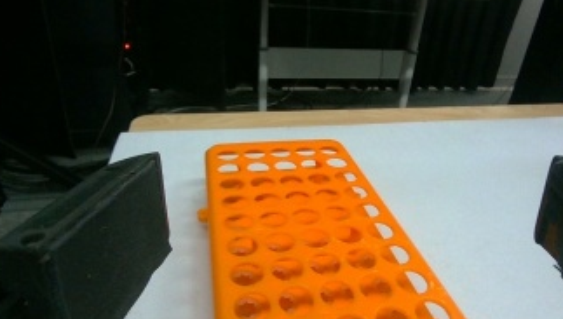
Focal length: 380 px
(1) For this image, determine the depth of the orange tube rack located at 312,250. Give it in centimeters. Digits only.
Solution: 23.0
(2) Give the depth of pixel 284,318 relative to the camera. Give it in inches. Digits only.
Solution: 7.4
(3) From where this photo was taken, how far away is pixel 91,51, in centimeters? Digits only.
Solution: 130.5
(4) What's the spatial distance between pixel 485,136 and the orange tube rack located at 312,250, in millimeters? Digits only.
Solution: 382
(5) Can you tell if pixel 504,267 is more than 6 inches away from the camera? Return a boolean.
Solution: True
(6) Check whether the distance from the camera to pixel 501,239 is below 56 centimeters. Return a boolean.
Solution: True
